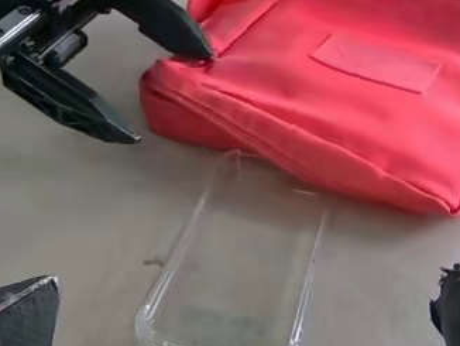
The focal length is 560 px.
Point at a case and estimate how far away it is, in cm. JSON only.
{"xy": [222, 311], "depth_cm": 22.7}
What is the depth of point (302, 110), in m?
0.281
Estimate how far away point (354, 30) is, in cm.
34.7
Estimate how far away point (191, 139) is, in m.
0.299
